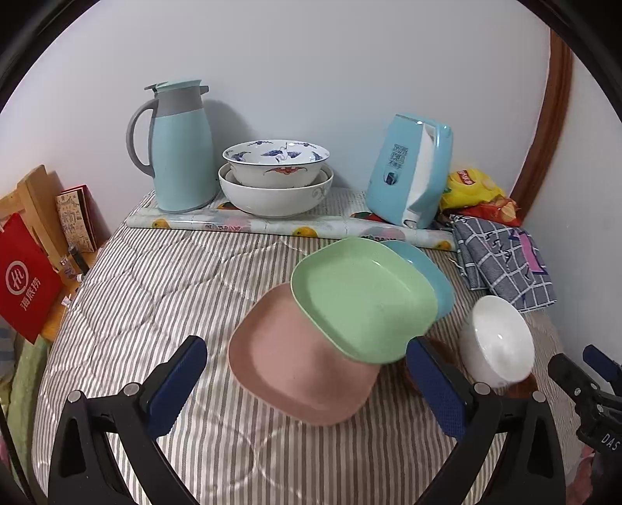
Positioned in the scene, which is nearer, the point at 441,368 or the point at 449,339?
the point at 441,368

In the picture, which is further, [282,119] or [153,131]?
[282,119]

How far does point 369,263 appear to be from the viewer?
27.9 centimetres

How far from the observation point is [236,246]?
34.2cm

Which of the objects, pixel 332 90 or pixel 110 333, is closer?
pixel 110 333

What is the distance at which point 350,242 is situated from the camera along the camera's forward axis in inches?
10.91

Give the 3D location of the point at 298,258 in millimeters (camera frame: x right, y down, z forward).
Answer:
(-13, -16, 337)

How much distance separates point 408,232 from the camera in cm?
36.3

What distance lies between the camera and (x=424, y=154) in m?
0.30

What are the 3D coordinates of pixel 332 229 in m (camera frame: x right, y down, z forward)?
(0.037, -0.061, 0.357)

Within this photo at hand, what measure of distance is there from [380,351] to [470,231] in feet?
0.91

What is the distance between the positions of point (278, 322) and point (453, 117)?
543 mm

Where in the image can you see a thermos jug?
[181, 148]

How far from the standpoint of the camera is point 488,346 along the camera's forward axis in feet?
0.78

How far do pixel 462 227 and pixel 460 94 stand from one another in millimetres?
316

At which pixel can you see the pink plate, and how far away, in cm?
(299, 369), 22.4 cm

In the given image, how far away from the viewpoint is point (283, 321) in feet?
0.83

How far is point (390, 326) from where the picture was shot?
0.750 feet

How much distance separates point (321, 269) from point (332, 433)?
0.17 m
